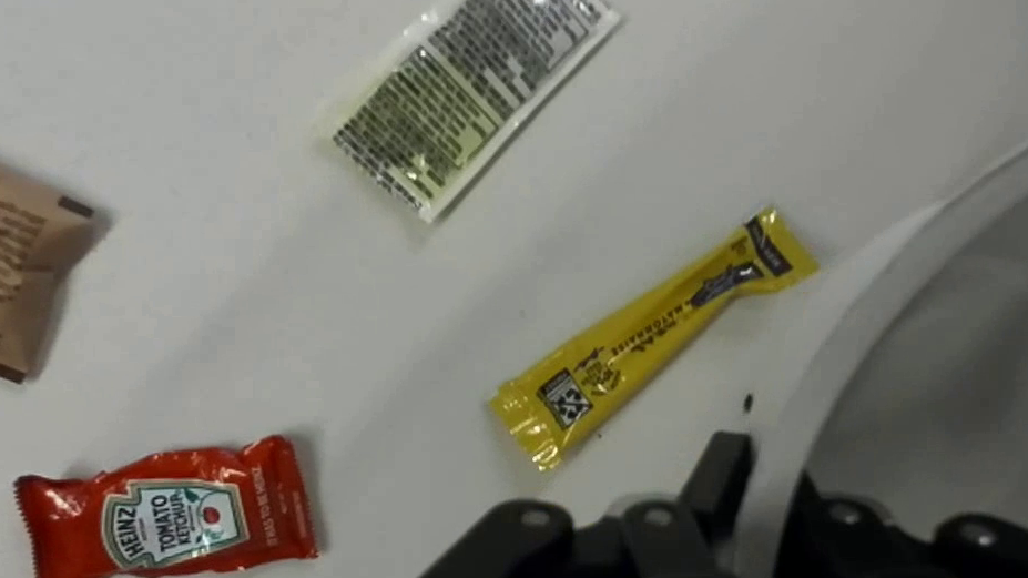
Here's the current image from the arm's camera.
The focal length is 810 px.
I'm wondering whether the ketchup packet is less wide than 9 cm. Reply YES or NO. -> YES
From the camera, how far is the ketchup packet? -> 21.8 cm
